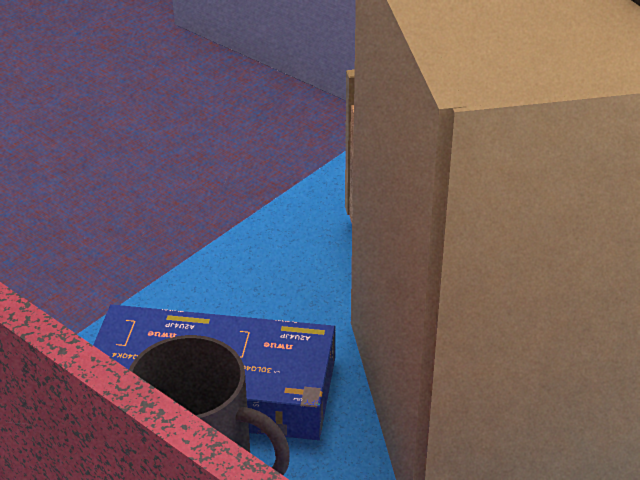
Please compute the straight-line distance between the surface at (460, 409) and the surface at (364, 234).
around 0.173 m
Between the surface at (454, 7) and the surface at (202, 316), which is at greater depth?
the surface at (202, 316)
What's the camera depth reading for the surface at (615, 133)?
around 0.610 m
